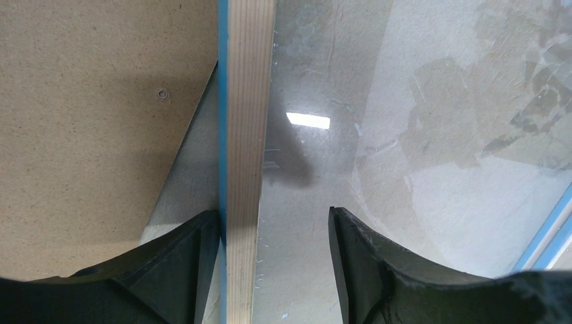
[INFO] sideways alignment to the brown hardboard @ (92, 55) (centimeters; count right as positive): -6.0
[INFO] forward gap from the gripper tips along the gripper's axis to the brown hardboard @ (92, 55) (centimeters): 1.2
